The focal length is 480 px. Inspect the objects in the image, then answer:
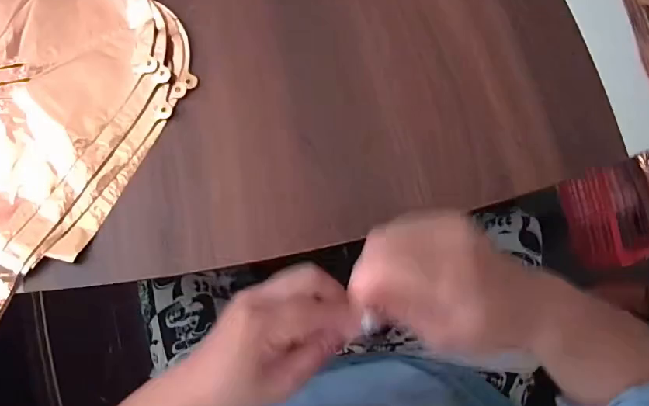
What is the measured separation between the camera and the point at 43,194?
1.210 feet

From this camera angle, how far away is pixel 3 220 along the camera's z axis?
363mm

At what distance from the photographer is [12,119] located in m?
0.381

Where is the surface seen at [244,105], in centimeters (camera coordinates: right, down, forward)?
(-6.7, -8.0, 38.8)

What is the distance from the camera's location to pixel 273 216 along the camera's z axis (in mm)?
371

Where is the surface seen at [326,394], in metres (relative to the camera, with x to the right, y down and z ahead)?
(0.004, 0.196, 0.457)

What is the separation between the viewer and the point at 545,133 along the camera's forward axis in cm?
38.1

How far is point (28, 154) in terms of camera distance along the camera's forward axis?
376 millimetres

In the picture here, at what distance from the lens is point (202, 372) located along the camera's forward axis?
0.871 ft

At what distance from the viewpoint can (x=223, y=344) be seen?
10.40 inches

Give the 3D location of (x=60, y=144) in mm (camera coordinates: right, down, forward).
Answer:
(-235, -44, 379)

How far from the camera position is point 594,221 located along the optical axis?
70.2cm
